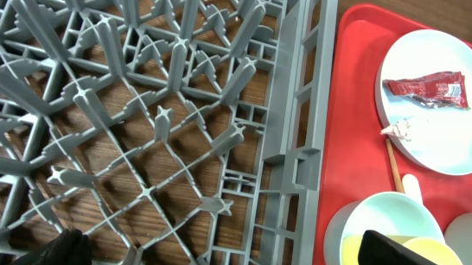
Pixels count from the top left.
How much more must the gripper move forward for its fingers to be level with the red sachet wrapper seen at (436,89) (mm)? 267 millimetres from the fingertips.
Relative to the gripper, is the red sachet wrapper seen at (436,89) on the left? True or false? False.
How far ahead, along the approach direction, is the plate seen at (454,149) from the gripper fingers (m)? Approximately 0.242 metres.
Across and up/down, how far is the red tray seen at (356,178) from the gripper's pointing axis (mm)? Move the gripper 147 millimetres right and 99 millimetres down.
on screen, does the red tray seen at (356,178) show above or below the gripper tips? In the photo, the red tray seen at (356,178) is above the gripper tips.
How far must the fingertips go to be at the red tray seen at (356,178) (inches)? Close to 10.4 inches.
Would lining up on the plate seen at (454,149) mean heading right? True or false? True.
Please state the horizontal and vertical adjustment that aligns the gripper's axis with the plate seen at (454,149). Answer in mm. The in-plane displacement from the gripper axis to the plate seen at (454,149) amounts to 289 millimetres right and 86 millimetres down.
